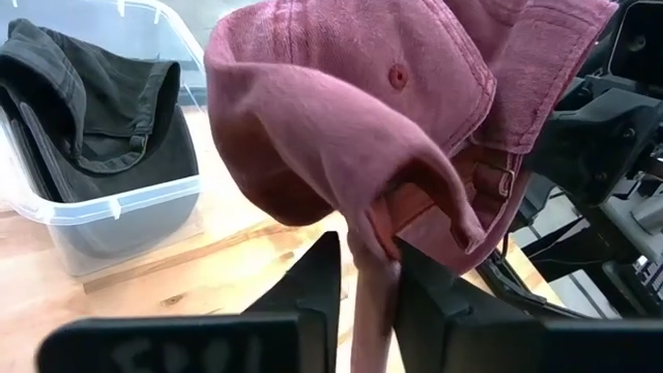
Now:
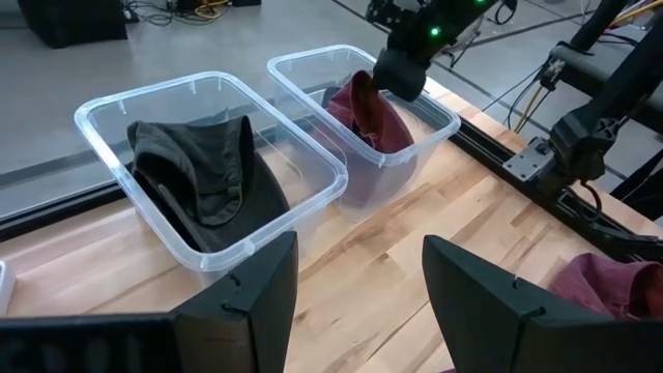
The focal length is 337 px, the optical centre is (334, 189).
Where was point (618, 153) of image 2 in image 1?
[545, 216]
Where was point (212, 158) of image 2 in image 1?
[124, 97]
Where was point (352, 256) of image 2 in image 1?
[255, 247]
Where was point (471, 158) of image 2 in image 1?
hidden
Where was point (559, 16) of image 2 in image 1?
hidden
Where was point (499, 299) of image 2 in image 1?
on the gripper
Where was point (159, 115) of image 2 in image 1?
[67, 26]
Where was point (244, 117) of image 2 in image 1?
[175, 64]
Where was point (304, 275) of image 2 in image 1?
[193, 254]
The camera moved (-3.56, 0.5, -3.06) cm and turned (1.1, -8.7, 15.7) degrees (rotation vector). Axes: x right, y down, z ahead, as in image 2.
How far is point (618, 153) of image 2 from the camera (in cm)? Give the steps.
In image 1: (545, 216)
Lens distortion: small
Without the rotation = (545, 216) rotated by (-1.1, 8.7, -15.7) degrees = (624, 153)
Disparity in x = 624 - 618 = 6 px, too small to triangulate
Estimated depth: about 259.7 cm
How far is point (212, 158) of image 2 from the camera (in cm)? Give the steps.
In image 1: (124, 97)
Lens distortion: small
Without the rotation = (124, 97) rotated by (-1.1, 8.7, -15.7) degrees = (175, 159)
Disparity in x = 175 - 212 = -37 px
Pixels from centre = 175 - 334 = -159 px
Depth = (focal length * move right - pixels from centre * move ahead) / disparity = (337 * (-3.56) - (-159) * (-3.06)) / (-37) = (-1199.72 - 486.54) / (-37) = -1686.26 / (-37) = 45.6 cm
